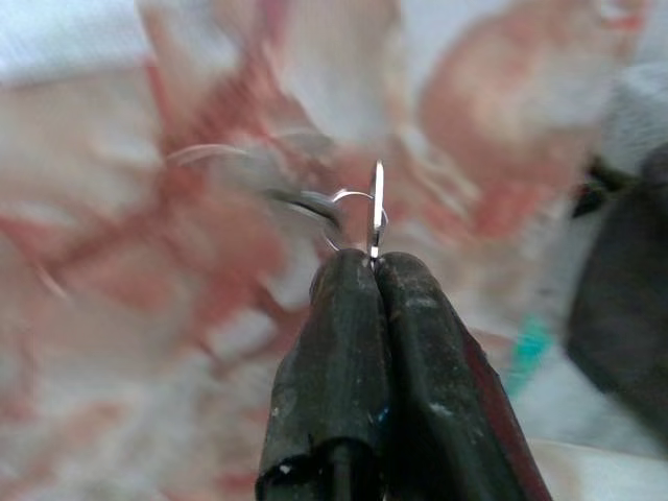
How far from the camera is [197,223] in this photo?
0.515 feet

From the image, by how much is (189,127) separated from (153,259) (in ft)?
0.18

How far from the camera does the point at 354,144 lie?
16.4cm

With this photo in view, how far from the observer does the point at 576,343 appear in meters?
0.88

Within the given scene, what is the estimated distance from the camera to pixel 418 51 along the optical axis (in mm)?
151

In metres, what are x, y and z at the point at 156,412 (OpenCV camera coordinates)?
(-0.089, 0.084, 0.211)

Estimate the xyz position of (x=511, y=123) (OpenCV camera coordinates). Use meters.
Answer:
(0.081, -0.055, 0.189)

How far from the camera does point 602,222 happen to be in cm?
84.4

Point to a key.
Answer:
[371,214]

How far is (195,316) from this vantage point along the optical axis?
0.604 ft

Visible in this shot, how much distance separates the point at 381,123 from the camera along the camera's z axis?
0.535ft

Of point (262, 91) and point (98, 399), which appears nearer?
point (262, 91)

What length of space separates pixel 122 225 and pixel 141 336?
2.22 inches

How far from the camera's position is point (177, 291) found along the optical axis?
0.17 meters

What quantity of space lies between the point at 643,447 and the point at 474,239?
0.93 meters

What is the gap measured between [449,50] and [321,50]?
0.05 meters

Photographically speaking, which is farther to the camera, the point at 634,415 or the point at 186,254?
the point at 634,415

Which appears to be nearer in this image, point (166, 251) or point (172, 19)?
point (172, 19)
